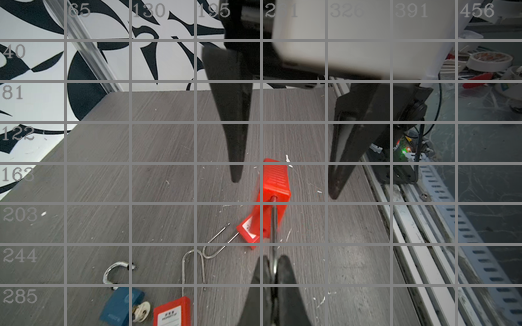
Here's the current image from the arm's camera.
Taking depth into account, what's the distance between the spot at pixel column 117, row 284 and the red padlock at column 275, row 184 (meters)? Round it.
0.30
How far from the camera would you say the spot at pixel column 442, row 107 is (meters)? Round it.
0.48
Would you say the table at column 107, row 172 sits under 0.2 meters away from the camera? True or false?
false
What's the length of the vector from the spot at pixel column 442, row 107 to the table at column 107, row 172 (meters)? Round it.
0.82
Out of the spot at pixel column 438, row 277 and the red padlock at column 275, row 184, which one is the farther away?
spot at pixel column 438, row 277
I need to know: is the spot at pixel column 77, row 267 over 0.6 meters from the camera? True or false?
false
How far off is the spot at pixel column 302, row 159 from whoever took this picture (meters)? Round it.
0.41
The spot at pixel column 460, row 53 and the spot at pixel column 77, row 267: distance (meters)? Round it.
1.13
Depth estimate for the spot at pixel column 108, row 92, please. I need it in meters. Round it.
0.67
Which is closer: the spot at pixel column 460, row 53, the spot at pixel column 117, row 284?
spot at pixel column 117, row 284
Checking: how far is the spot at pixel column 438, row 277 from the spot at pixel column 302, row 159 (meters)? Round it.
0.27
